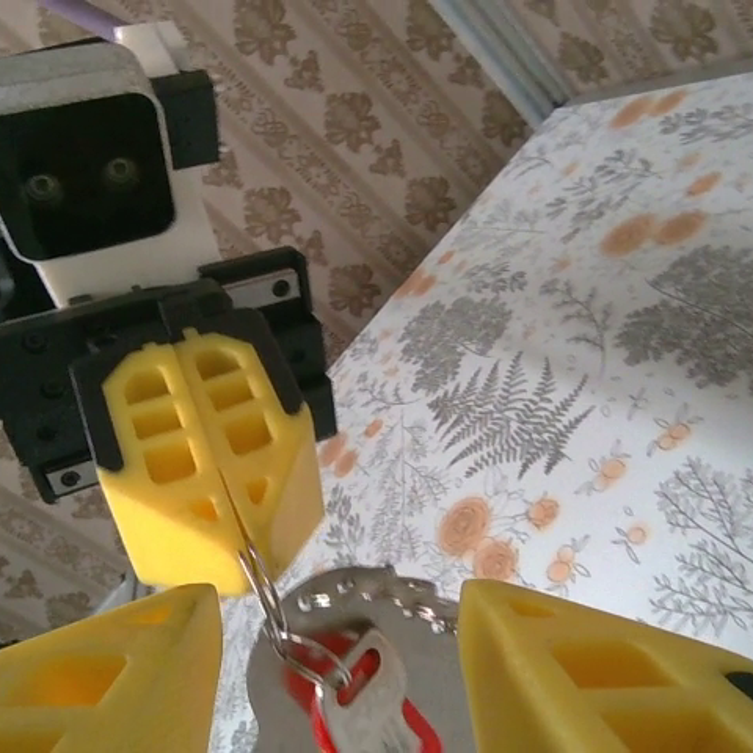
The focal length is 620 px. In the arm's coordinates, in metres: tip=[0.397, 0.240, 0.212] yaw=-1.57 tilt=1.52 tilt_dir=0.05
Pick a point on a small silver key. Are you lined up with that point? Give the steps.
Small silver key: at (367, 725)
Where the gripper would land, going straight down: below the image
Error right in the image: about -0.032 m
Error up in the image: about 0.014 m
Image right, in the arm's axes = (cos(yaw), sin(yaw)) = (cos(-1.57), sin(-1.57)) = (0.001, -1.000)
Image up, in the arm's axes = (-sin(yaw), cos(yaw)) = (1.000, 0.001)
Move = error right * image right + error up * image up = -0.032 * (0.001, -1.000) + 0.014 * (1.000, 0.001) = (0.014, 0.032) m
Goal = tip + move = (0.397, 0.240) + (0.014, 0.032) = (0.411, 0.272) m
Length of the move = sqrt(0.014^2 + 0.032^2) = 0.035 m
Lined up (within 0.02 m)? 0.035 >= 0.02, so no
